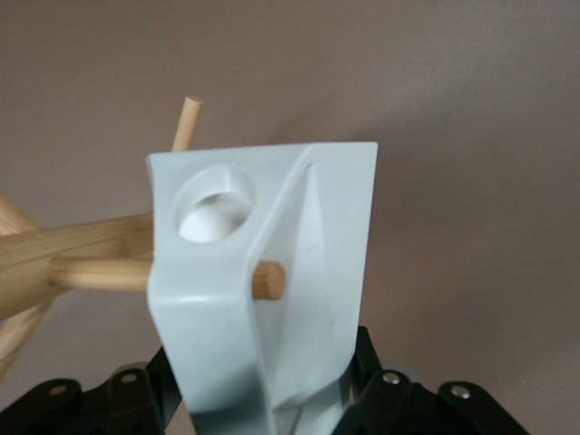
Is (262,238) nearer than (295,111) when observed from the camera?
Yes

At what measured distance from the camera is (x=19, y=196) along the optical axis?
360 mm

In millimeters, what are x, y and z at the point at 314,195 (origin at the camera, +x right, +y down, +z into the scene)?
(7, -8, 114)

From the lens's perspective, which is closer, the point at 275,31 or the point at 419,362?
the point at 275,31

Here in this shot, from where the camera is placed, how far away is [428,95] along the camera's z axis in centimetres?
35.6

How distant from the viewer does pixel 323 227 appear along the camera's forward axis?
11.9cm

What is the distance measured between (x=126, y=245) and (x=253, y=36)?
274 mm

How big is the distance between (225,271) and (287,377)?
0.201 ft

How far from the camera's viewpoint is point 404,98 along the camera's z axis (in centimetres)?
35.6

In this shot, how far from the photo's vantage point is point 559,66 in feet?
1.16

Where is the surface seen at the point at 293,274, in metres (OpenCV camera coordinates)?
(0.000, 0.017, 0.114)

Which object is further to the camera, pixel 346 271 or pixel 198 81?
pixel 198 81

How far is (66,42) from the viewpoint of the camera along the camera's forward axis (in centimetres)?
34.8

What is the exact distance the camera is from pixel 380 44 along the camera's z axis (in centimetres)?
35.1

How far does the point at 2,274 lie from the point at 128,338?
31.7 centimetres

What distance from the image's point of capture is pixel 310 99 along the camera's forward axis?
1.166ft

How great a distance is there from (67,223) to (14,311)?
30.2 centimetres
